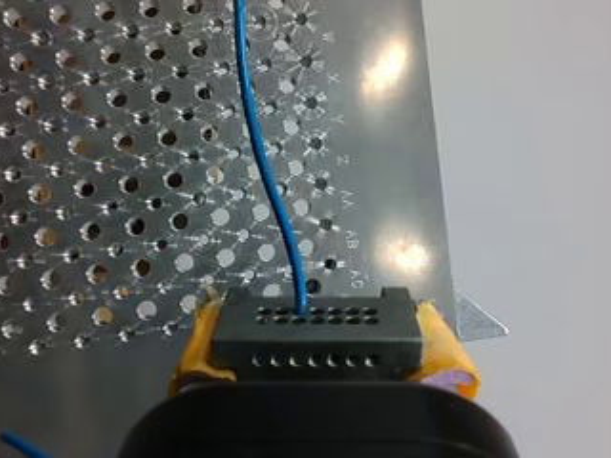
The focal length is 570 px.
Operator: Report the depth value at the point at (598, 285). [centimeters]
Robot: The camera is 32.1 cm from the point at (598, 285).
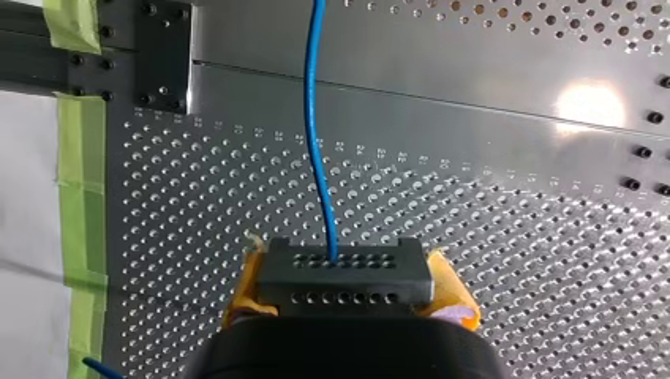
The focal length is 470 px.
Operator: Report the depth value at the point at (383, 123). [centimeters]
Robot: The camera is 44.1 cm from the point at (383, 123).
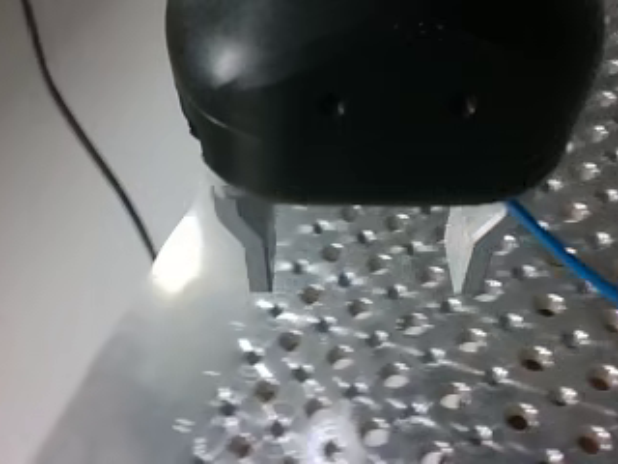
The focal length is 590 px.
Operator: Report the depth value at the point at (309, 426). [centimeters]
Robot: The camera is 19.1 cm from the point at (309, 426).
